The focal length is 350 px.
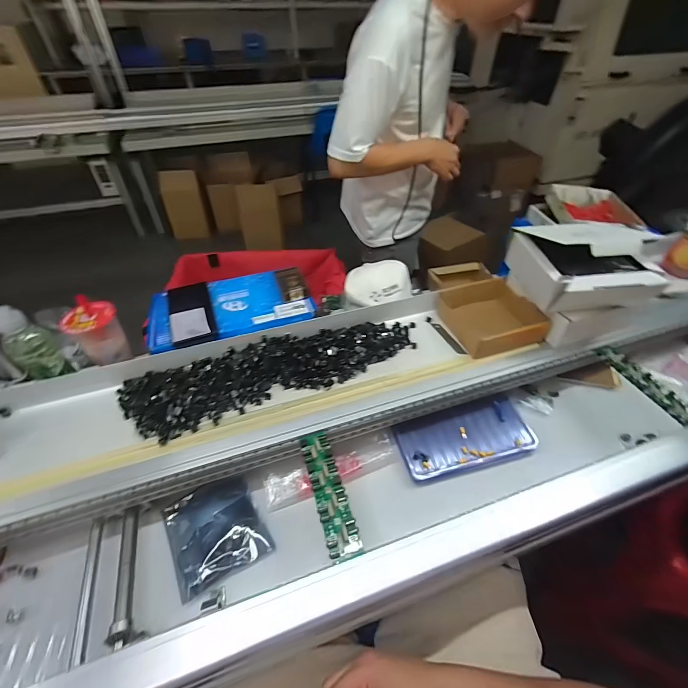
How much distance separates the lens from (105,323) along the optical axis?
0.651 meters

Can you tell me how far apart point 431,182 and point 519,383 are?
0.643 metres

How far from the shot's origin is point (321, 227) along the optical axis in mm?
2567

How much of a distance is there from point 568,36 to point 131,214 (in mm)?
2772

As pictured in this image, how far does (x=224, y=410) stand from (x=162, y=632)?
11.79 inches

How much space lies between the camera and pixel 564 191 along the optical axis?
34.88 inches

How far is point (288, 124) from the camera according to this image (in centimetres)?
221.1

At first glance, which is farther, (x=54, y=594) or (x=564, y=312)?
(x=564, y=312)

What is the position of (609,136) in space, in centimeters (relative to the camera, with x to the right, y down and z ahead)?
(82.6, -64.5, 109.0)

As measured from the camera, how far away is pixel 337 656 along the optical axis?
0.548 m

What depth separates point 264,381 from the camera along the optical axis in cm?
59.3

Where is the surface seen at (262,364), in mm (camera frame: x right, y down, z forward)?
(-138, 36, 597)

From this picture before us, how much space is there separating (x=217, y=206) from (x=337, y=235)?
2.818ft

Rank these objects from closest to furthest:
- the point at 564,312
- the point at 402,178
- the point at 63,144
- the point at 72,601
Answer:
the point at 72,601, the point at 564,312, the point at 402,178, the point at 63,144

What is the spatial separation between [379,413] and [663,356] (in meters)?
0.716

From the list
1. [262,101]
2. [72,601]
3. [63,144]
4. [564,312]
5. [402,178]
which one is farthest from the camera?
[262,101]

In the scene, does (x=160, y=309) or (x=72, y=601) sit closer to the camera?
(x=72, y=601)

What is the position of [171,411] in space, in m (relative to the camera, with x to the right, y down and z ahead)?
(-0.265, 0.104, 0.539)

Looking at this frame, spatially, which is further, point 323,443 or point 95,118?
point 95,118

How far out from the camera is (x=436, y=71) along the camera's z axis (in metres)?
0.759

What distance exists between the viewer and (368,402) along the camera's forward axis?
23.11 inches

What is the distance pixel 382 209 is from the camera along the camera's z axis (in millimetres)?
967

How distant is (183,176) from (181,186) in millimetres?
75
